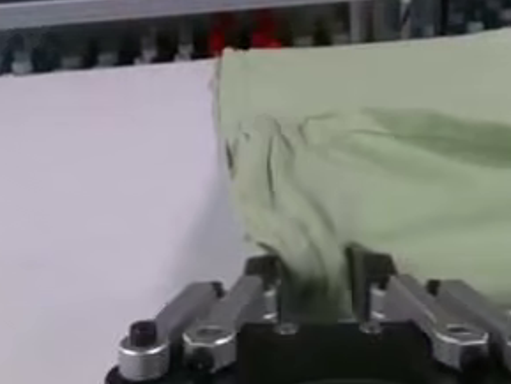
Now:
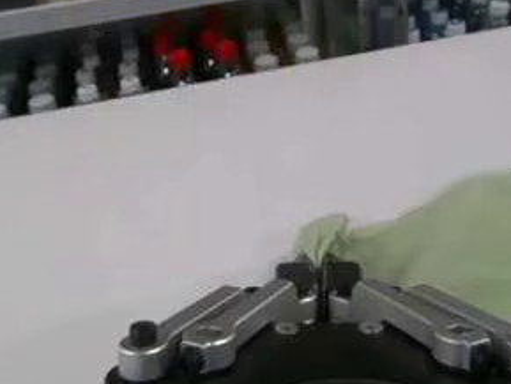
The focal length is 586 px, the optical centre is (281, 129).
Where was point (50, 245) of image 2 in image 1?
[92, 160]
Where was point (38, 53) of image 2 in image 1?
[101, 41]
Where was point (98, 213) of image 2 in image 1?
[133, 143]
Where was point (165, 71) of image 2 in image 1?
hidden
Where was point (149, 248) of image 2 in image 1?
[169, 169]
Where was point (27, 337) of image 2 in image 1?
[67, 217]
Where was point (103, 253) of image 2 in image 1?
[133, 170]
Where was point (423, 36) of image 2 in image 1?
hidden
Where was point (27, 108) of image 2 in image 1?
hidden
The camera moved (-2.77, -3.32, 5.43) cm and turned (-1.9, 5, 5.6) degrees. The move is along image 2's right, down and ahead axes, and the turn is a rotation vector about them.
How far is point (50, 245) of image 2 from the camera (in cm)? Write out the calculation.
In image 1: (92, 160)
Lens distortion: small
Corrected for the turn = (92, 160) rotated by (1.9, -5, -5.6) degrees = (37, 163)
Disparity in y = 163 - 245 = -82 px
Pixels from centre = 163 - 129 = 34 px
Depth = (focal length · move down - pixels from centre · move ahead) / disparity = (586 · (-3.32) - 34 · 5.43) / (-82) = (-1945.52 - 184.62) / (-82) = -2130.14 / (-82) = 26.0 cm
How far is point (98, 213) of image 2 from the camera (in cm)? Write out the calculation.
In image 1: (133, 143)
Lens distortion: small
Corrected for the turn = (133, 143) rotated by (1.9, -5, -5.6) degrees = (79, 141)
Disparity in y = 141 - 213 = -72 px
Pixels from centre = 141 - 129 = 12 px
Depth = (focal length · move down - pixels from centre · move ahead) / disparity = (586 · (-3.32) - 12 · 5.43) / (-72) = (-1945.52 - 65.16) / (-72) = -2010.68 / (-72) = 27.9 cm
